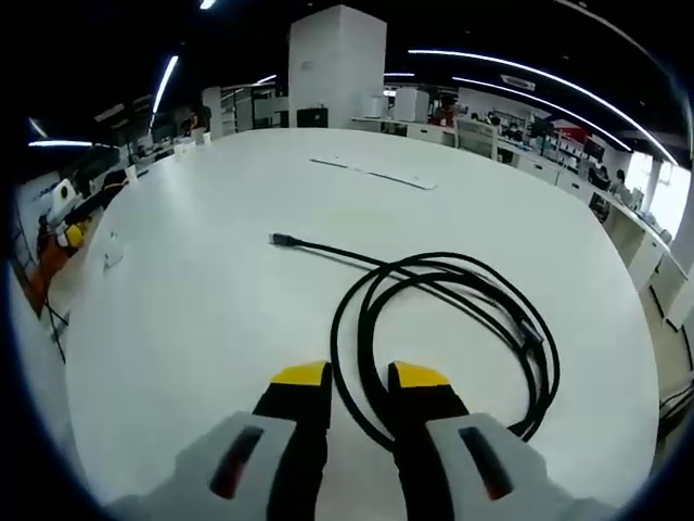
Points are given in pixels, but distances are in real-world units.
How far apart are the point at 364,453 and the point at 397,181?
1.308 feet

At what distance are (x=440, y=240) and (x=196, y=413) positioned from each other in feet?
0.883

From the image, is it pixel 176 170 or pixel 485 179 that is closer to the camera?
pixel 485 179

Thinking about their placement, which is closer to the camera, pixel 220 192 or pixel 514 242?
pixel 514 242

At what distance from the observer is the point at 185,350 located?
0.404 feet

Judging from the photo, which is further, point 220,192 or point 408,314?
point 220,192

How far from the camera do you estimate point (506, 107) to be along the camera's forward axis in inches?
161.01

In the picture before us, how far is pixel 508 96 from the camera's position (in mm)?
3850

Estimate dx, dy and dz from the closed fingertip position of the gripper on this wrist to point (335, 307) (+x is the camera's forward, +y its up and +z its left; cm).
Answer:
(3.8, 2.4, 2.9)

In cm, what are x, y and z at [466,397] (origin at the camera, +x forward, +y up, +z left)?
(11.0, -8.0, -6.5)

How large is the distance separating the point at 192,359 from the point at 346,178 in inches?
14.49

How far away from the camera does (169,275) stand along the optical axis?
0.182 metres

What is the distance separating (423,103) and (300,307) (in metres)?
2.683

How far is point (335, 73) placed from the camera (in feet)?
7.077

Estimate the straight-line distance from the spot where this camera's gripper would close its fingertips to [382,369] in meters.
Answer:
0.008

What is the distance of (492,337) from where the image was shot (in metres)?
0.144

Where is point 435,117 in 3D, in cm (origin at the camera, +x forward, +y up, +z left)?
(232.5, 185.3, -95.4)

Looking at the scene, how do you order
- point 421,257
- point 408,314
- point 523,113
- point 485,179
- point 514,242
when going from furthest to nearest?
point 523,113 → point 485,179 → point 514,242 → point 421,257 → point 408,314

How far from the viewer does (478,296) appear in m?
0.176

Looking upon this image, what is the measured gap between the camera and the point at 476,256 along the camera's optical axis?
22.1 centimetres

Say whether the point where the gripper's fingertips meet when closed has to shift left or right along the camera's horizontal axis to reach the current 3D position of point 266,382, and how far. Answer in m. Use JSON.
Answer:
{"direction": "left", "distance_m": 0.067}

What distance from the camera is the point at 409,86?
191.06 inches

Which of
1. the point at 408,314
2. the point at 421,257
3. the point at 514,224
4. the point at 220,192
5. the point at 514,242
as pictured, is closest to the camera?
the point at 408,314

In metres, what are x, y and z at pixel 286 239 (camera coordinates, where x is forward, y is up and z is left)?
(0.221, 0.026, 0.073)

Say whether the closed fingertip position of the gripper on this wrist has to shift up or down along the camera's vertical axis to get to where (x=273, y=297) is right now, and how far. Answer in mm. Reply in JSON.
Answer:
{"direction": "up", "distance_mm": 30}

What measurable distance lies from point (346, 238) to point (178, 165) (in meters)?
0.997
